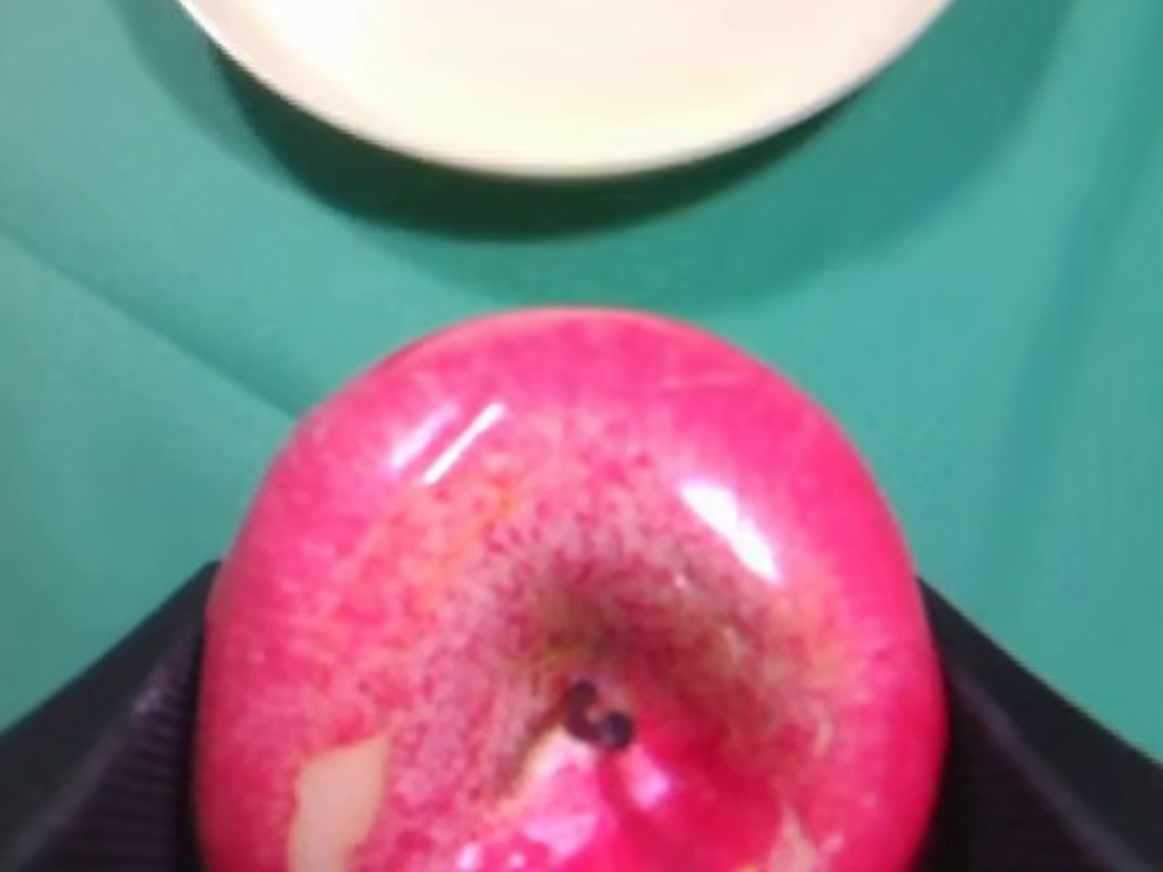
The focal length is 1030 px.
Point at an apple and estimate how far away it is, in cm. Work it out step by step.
Location: (567, 605)
Edges: (214, 590), (917, 590)
Apparent size = 917 - 214 = 703 px
Physical size ≈ 6.1 cm
Distance = focal length × physical size / apparent size = 1030 × 6.1 / 703 = 8.9 cm
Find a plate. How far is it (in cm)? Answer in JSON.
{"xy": [494, 19], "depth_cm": 21.3}
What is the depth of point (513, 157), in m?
0.18
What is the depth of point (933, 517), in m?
0.18
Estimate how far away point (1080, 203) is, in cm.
20.1
